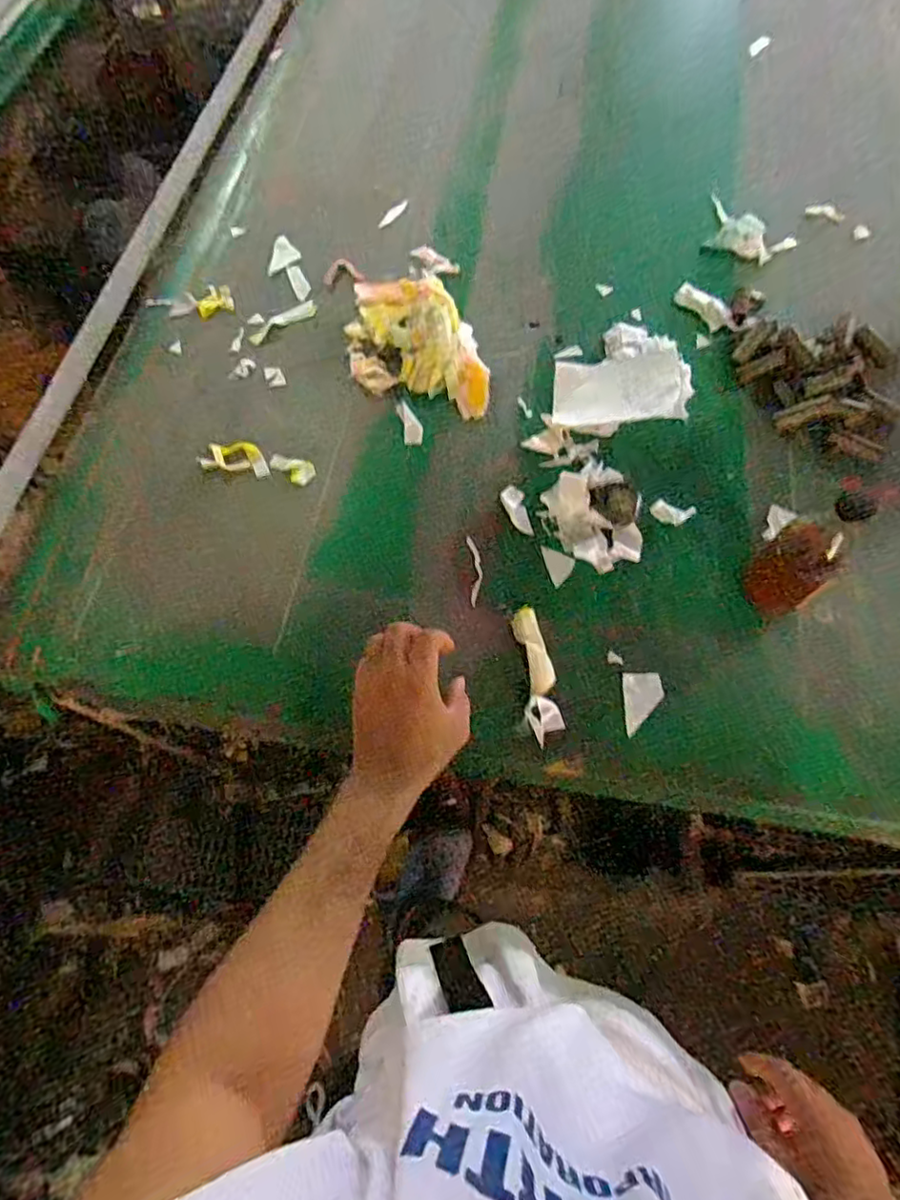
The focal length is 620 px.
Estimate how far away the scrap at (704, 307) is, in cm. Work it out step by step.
Opposite edges: (679, 286), (734, 330)
True size: about 9.6 cm
Size in pixels = sqrt((734 - 679)^2 + (330 - 286)^2) = 70 px
Depth = focal length * true size / size in pixels = 620 * 9.6 / 70 = 85.0 cm
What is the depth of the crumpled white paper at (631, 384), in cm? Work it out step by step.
Opposite edges: (553, 378), (691, 378)
True size: about 17.6 cm
Size in pixels = 691 - 553 = 138 px
Depth = focal length * true size / size in pixels = 620 * 17.6 / 138 = 79.1 cm
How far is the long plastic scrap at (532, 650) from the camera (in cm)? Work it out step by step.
Opposite edges: (521, 607), (546, 695)
True size: about 9.6 cm
Size in pixels = sqrt((546 - 521)^2 + (695 - 607)^2) = 91 px
Depth = focal length * true size / size in pixels = 620 * 9.6 / 91 = 65.4 cm
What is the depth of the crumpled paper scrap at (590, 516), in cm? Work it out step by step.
Opposite edges: (596, 461), (596, 571)
True size: about 12.6 cm
Size in pixels = 571 - 461 = 110 px
Depth = focal length * true size / size in pixels = 620 * 12.6 / 110 = 71.0 cm
